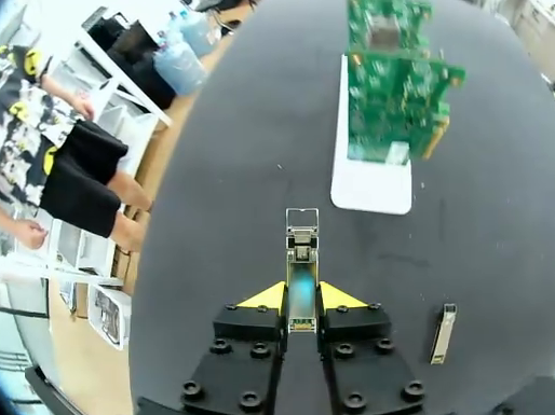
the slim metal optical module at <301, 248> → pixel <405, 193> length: 15.6 cm
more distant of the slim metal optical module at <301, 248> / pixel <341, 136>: pixel <341, 136>
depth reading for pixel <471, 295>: 15.3 cm
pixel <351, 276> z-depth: 19.5 cm
